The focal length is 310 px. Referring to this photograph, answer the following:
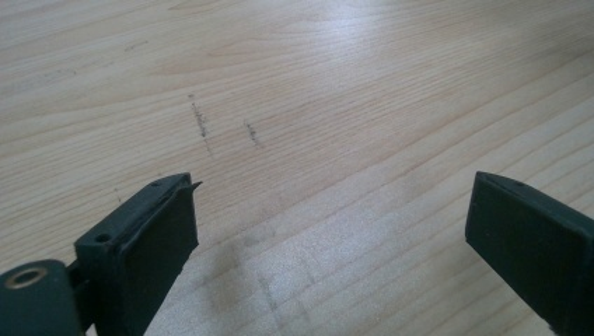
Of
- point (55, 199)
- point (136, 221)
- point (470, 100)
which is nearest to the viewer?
point (136, 221)

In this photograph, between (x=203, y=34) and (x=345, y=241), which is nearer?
(x=345, y=241)

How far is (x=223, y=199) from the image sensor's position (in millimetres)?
127

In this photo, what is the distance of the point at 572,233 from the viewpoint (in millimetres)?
61

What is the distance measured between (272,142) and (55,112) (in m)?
0.114

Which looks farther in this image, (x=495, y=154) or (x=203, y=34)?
(x=203, y=34)

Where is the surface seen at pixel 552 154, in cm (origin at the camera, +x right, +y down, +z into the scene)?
(11.3, -0.6, 13.4)

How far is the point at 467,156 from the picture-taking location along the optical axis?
5.30 inches

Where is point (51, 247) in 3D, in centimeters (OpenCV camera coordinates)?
(-9.8, 3.1, 12.0)

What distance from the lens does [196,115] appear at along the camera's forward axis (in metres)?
0.150

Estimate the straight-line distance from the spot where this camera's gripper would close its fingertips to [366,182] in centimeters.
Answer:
2.5

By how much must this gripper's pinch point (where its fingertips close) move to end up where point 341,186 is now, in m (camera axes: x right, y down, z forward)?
(0.009, 0.000, 0.015)

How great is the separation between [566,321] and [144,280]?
0.290 ft

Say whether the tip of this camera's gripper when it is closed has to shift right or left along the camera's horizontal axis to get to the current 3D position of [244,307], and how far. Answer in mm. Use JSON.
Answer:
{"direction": "left", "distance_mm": 28}

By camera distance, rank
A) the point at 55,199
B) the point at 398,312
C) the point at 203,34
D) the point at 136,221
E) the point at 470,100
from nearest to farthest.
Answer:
the point at 136,221, the point at 398,312, the point at 55,199, the point at 470,100, the point at 203,34

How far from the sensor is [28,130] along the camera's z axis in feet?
0.489

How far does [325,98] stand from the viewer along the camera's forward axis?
0.153 meters

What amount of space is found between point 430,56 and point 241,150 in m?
0.116

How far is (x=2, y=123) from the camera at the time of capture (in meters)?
0.152

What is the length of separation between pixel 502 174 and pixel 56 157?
201 millimetres

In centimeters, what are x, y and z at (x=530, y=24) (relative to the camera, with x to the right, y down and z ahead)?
(13.7, -8.5, 17.8)

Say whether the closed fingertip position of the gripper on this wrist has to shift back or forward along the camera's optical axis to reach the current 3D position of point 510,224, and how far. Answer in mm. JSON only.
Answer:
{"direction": "back", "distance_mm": 38}

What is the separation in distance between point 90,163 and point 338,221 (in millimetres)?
115

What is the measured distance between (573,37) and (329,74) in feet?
0.463

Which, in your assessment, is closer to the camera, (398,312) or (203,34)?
(398,312)

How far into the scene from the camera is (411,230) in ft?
0.390

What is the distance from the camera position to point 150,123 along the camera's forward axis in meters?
0.148
